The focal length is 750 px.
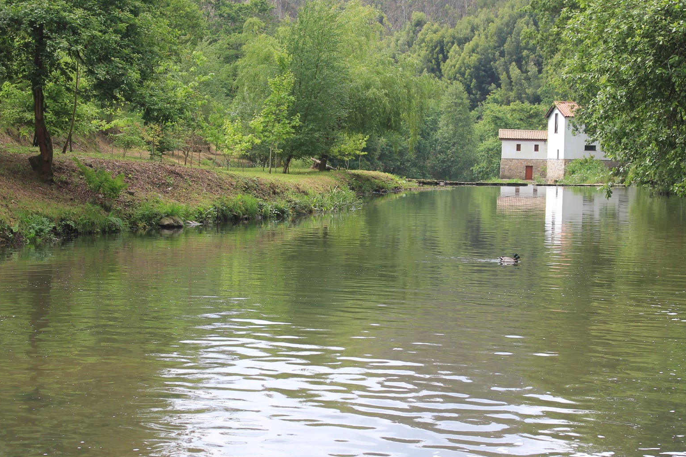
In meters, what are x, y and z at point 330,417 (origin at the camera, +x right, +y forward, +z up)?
(-0.12, 6.98, -1.77)

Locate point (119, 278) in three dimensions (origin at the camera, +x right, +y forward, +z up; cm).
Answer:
(-442, 1482, -100)

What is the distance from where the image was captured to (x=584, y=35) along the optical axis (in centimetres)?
1747

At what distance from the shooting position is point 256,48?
48416 millimetres

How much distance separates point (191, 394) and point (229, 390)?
40 centimetres

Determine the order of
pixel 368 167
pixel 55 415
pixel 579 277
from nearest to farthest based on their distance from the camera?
pixel 55 415 → pixel 579 277 → pixel 368 167

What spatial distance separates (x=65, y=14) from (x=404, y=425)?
18.2m

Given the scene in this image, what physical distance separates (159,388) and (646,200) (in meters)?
47.6

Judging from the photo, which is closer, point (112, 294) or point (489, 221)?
point (112, 294)

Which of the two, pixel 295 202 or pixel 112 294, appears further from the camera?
pixel 295 202

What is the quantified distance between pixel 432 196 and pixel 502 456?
159 feet

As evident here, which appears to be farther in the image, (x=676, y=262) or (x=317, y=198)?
(x=317, y=198)

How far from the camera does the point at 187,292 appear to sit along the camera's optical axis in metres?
13.6

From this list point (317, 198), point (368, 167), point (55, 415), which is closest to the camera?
point (55, 415)

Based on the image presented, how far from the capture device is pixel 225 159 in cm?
4943

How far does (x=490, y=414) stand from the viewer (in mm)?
7046

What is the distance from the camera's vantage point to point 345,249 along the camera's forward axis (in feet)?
67.3

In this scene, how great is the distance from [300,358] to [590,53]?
42.6ft

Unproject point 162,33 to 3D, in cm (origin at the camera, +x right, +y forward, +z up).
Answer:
(-699, 2912, 754)

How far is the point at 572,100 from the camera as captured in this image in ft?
163

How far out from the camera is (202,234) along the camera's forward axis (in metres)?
24.7

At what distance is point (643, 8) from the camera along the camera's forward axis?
13030 mm

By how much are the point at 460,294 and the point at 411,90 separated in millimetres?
41912
